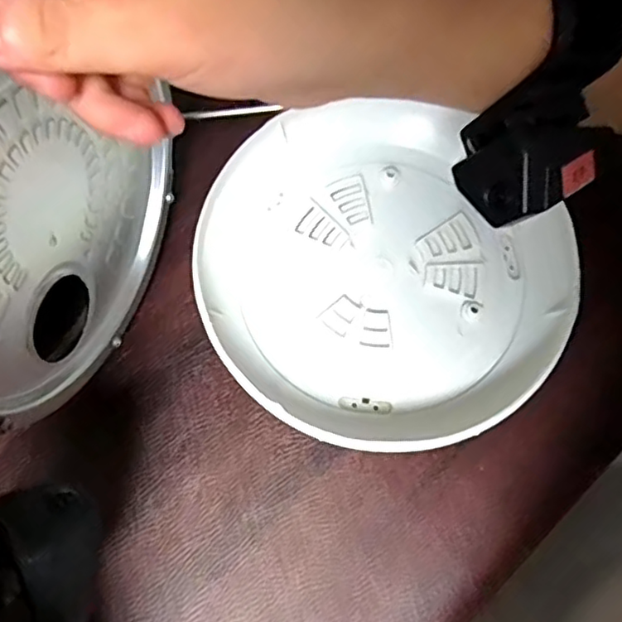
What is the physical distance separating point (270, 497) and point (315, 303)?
10.8 centimetres

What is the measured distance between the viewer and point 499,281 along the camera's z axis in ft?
1.169

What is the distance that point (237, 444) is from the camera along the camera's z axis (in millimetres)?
342

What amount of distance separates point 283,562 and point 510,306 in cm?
18.6

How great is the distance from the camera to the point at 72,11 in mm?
154

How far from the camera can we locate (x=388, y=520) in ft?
1.083

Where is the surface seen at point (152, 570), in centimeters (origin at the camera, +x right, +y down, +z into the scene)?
(-8.3, 13.5, 32.5)

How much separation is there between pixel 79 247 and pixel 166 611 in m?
0.190

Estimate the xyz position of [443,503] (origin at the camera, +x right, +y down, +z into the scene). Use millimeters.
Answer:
(70, 102, 331)

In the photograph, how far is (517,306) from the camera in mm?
350

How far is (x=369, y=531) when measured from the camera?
1.080 feet

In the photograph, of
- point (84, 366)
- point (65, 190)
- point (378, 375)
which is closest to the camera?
point (65, 190)

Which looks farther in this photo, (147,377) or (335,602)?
(147,377)

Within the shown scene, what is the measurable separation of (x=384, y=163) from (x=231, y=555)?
239mm

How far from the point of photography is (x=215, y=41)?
157 millimetres

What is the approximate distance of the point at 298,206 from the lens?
0.369m

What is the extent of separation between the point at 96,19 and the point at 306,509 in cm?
25.9

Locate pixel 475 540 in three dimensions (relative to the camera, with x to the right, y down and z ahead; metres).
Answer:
(0.086, 0.120, 0.327)

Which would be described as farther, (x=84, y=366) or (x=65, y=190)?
(x=84, y=366)

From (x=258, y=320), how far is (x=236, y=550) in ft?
0.403

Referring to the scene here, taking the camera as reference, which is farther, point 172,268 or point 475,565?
point 172,268

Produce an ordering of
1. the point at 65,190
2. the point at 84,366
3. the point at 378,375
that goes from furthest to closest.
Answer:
the point at 378,375, the point at 84,366, the point at 65,190

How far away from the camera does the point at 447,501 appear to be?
33.1 cm
